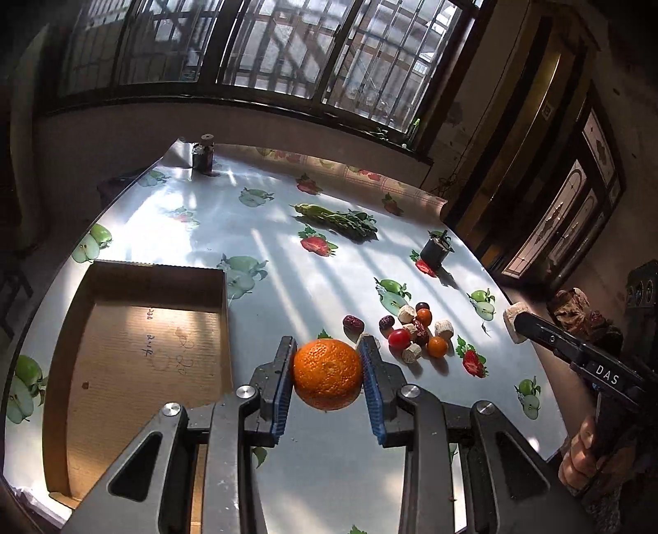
What's the 3D distance the bench at (287, 263) to the box at (139, 362), in metres? A rough figure will do. Just the number. -> 0.27
Along the viewing direction, how far away is the bench at (287, 263), in metres? A rough figure will do. Just the number. -> 0.41
Judging by depth only, is the surface at (241, 390) nearer to the viewer than the surface at (466, 319)? (yes/no) -> Yes.
Could you work out the distance between the surface at (241, 390) and the surface at (247, 117), in metres? A rough figure will do. Just the number. -> 1.32
The box at (139, 362) nearer to the lens than the surface at (195, 111)? (yes/no) -> Yes.
Figure out whether the surface at (361, 303) or the surface at (247, 117) is nearer the camera. -> surface at (361, 303)
